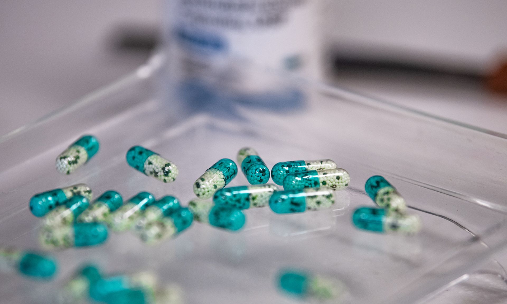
Question: Compare the depth of the surface at column 425, row 165 and the surface at column 109, row 255. Which is farther?
[A] the surface at column 109, row 255
[B] the surface at column 425, row 165
Answer: [B] the surface at column 425, row 165

Question: How much distance separates the camera from the capsule seen at column 73, row 235?
[A] 36.3 centimeters
[B] 12.8 centimeters
[C] 21.6 centimeters
[D] 61.2 centimeters
Answer: [C] 21.6 centimeters

Question: what depth is the surface at column 395, row 244 at
[A] 22.8 centimeters
[B] 67.4 centimeters
[C] 39.2 centimeters
[D] 13.3 centimeters
Answer: [A] 22.8 centimeters

Question: How much distance separates the camera from the surface at column 13, row 199?
[A] 24.2 centimeters
[B] 39.0 centimeters
[C] 62.8 centimeters
Answer: [A] 24.2 centimeters

Question: Kindly provide the distance between the surface at column 109, row 255 and the capsule seen at column 73, row 235.
Answer: 1.1 centimeters

Question: Could you work out the distance between the surface at column 13, row 199 and the surface at column 395, row 244?
[A] 11.0 centimeters
[B] 20.8 centimeters
Answer: [A] 11.0 centimeters

